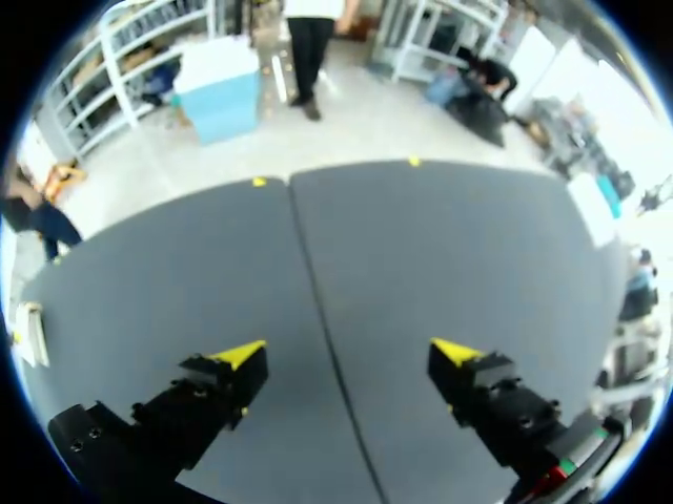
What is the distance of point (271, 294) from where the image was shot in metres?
0.243

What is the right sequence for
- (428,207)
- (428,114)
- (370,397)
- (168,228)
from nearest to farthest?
1. (370,397)
2. (168,228)
3. (428,207)
4. (428,114)

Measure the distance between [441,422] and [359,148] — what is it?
163.6 cm

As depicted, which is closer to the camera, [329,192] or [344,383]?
[344,383]

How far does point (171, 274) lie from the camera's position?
0.227 metres

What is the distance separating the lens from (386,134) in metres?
1.620

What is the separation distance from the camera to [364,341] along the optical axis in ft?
0.782

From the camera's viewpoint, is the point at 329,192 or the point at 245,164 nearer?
the point at 329,192

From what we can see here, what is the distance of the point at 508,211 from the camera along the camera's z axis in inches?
14.57

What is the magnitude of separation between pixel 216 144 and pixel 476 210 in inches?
67.91

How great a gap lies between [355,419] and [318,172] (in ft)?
1.100

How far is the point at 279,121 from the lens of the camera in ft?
4.891

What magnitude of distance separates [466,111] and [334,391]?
112.01 inches

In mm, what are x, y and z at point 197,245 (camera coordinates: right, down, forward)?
(-197, -21, 248)

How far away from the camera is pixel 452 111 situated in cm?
200.8

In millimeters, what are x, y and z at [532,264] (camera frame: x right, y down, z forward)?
(369, 6, 330)

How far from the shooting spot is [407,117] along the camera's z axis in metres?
1.830

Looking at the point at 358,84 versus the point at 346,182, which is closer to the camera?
the point at 346,182

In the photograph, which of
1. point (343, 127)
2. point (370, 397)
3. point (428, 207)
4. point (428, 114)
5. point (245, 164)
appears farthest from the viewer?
point (428, 114)

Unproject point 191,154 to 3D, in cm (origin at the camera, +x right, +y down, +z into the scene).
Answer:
(-114.7, -78.9, 123.4)

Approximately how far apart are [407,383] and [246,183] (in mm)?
345

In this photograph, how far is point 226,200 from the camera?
11.02 inches

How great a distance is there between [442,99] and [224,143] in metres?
2.415
